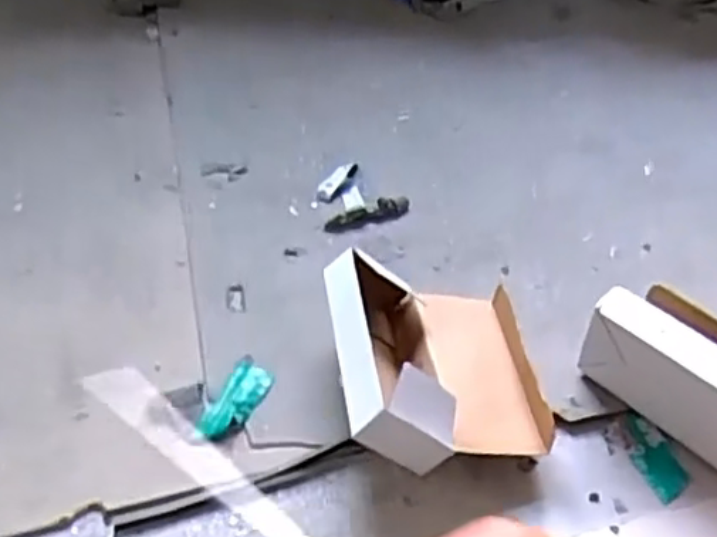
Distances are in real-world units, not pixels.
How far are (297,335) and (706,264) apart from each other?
506mm

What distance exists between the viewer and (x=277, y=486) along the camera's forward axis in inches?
31.56

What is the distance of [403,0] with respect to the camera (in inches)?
61.34

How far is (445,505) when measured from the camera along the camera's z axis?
79.8 cm

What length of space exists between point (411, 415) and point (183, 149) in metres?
0.579

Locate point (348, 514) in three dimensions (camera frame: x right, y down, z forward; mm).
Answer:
(-8, 217, 790)

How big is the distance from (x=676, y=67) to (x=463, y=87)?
0.384m

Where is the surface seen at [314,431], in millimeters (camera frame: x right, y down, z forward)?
(-40, 152, 844)

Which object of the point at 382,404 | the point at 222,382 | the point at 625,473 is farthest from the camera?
the point at 222,382

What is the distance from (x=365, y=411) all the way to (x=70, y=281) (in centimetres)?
43.2

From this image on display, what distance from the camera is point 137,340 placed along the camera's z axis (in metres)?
0.941

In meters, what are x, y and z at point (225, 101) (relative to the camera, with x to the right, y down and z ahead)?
(-0.183, -0.232, 1.237)

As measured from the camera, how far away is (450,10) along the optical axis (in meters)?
1.514

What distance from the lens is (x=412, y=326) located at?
0.931 meters

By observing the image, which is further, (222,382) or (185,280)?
(185,280)

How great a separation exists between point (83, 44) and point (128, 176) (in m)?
0.402

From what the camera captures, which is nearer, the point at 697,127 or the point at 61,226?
the point at 61,226

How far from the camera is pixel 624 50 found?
1421 millimetres

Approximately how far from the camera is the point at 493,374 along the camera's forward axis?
2.977 feet

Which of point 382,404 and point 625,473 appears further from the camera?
point 625,473

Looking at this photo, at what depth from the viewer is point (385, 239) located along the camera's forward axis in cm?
106.3

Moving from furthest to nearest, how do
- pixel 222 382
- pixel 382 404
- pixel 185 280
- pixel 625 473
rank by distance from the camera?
1. pixel 185 280
2. pixel 222 382
3. pixel 625 473
4. pixel 382 404

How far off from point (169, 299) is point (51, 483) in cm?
25.0
